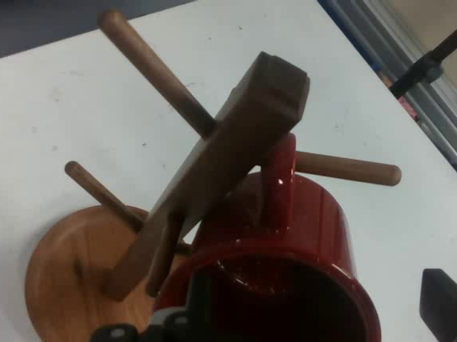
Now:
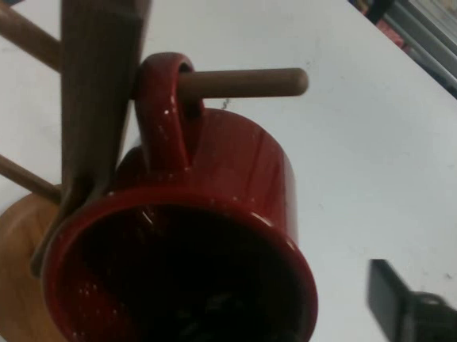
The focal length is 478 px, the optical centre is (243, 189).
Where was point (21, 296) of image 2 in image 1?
[62, 303]
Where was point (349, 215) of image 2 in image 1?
[358, 273]
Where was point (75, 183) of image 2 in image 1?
[173, 218]
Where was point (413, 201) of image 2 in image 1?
[416, 268]
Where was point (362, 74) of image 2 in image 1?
[382, 143]
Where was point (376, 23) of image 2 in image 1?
[398, 98]
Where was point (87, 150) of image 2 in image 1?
[198, 195]
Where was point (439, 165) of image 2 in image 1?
[443, 239]
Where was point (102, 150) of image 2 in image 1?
[211, 198]
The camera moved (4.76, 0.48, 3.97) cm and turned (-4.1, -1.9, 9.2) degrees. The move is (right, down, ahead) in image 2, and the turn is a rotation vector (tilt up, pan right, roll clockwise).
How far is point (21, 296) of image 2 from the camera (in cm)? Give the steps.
In image 1: (62, 303)
Lens distortion: small
Corrected for the turn = (62, 303) rotated by (4.1, 1.9, -9.2) degrees = (100, 292)
Disparity in x = 100 − 21 = 79 px
Pixels from centre = 100 − 243 = -143 px
Depth = (focal length × move right − pixels from centre × move ahead) / disparity = (478 × 4.76 − (-143) × 3.97) / 79 = (2275.28 − (-567.71)) / 79 = 2842.99 / 79 = 36.0 cm
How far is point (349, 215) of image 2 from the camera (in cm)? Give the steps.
In image 1: (358, 273)
Lens distortion: small
Corrected for the turn = (358, 273) rotated by (4.1, 1.9, -9.2) degrees = (383, 218)
Disparity in x = 383 − 349 = 34 px
Pixels from centre = 383 − 243 = 140 px
Depth = (focal length × move right − pixels from centre × move ahead) / disparity = (478 × 4.76 − 140 × 3.97) / 34 = (2275.28 − 555.8) / 34 = 1719.48 / 34 = 50.6 cm
